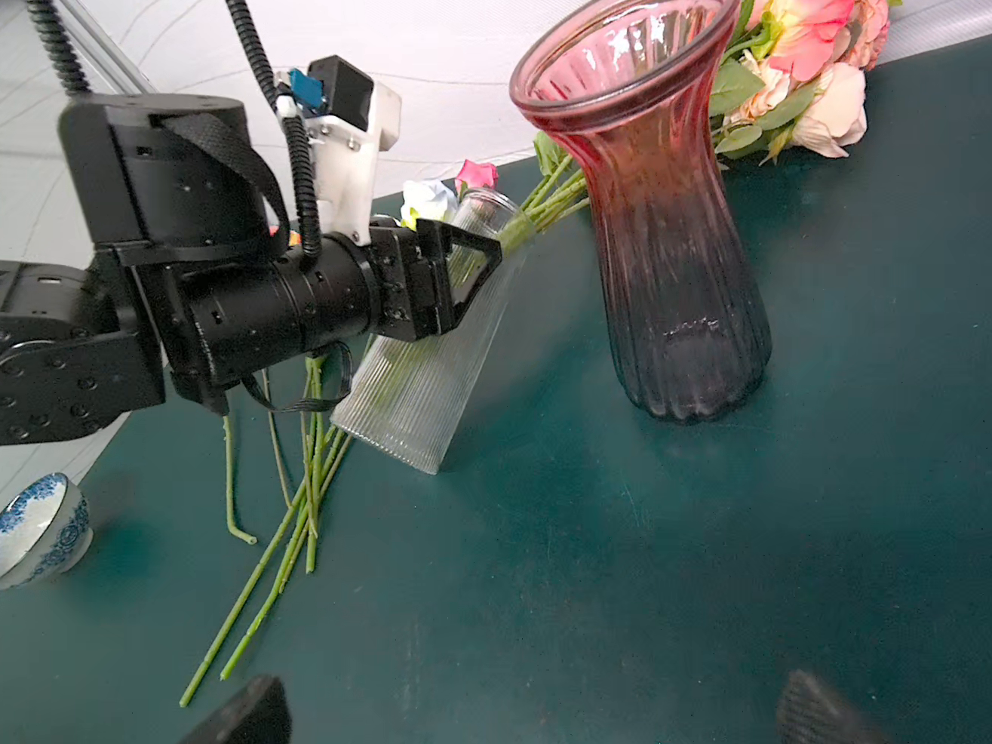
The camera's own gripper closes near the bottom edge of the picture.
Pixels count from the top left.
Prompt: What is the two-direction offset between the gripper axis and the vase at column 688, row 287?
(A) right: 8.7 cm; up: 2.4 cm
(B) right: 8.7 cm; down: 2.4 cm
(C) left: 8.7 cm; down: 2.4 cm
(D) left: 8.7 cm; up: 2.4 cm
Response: (A)

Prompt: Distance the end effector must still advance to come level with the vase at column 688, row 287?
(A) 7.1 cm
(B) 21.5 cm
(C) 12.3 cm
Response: (B)

